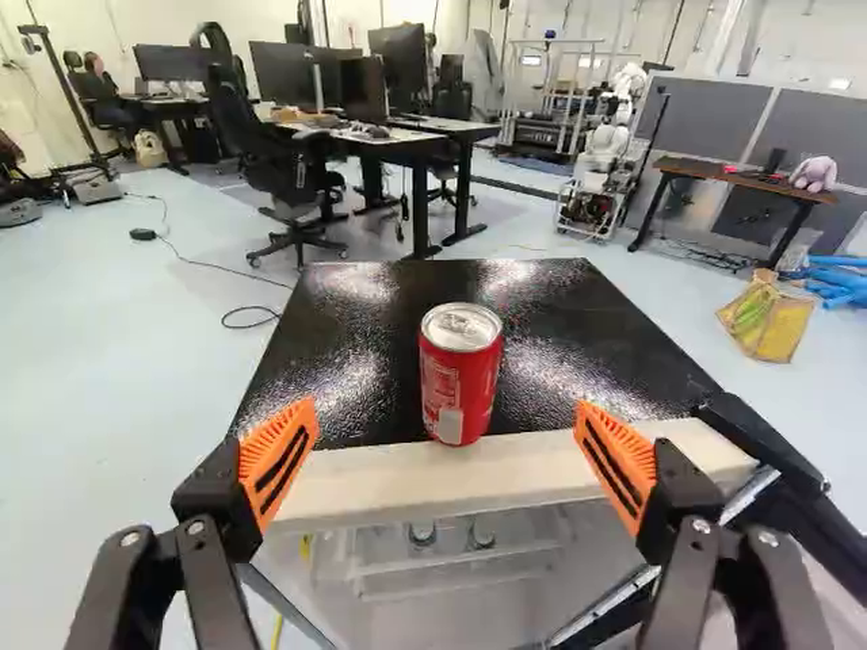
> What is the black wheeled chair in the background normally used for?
It is normally used for sitting at a desk.
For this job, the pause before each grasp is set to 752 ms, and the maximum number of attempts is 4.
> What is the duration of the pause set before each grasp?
752 ms
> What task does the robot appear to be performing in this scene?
Picking up a drink can
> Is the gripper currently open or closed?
The gripper is open.
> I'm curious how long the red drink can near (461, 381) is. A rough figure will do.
4 in
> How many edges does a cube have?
Twelve edges
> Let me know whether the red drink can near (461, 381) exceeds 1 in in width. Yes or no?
Yes
